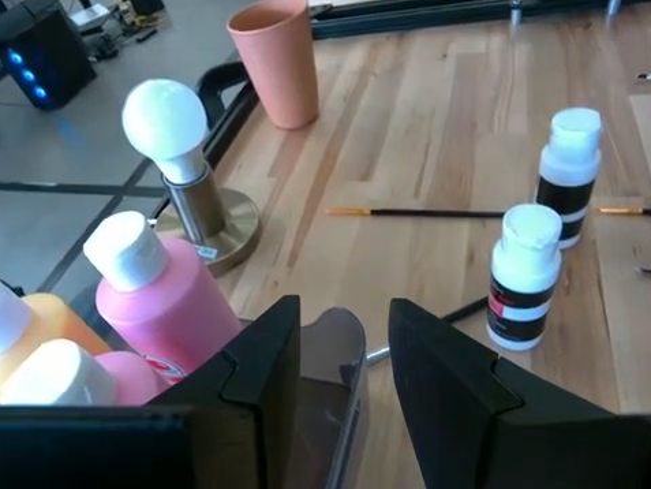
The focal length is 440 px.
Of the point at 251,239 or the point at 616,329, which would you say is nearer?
the point at 616,329

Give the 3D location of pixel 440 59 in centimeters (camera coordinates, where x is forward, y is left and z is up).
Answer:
(55.4, -14.2, 23.0)

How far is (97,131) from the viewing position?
8.528 feet

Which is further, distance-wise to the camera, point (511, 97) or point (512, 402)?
point (511, 97)

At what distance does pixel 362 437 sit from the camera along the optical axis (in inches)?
9.77

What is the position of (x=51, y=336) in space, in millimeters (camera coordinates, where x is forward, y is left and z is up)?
(183, 118, -40)

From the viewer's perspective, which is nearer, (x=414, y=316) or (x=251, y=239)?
(x=414, y=316)

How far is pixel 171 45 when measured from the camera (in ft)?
11.05

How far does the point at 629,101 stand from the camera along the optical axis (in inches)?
16.62

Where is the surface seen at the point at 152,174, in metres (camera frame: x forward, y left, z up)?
(2.135, 0.853, 0.345)

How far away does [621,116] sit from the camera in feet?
1.34

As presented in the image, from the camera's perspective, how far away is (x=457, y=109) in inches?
18.62

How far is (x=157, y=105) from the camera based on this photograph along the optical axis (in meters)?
0.30

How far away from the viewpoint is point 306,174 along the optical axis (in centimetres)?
45.3

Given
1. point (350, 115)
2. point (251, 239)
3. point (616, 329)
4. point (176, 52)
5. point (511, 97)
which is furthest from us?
point (176, 52)

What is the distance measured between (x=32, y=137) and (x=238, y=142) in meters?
2.92

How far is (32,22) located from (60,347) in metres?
3.46

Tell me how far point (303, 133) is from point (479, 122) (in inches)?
7.44

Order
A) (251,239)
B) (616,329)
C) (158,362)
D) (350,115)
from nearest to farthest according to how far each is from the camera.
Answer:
(158,362)
(616,329)
(251,239)
(350,115)

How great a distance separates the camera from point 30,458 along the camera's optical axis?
0.111 feet

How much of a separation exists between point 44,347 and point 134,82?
332.3 cm

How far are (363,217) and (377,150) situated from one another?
0.318ft
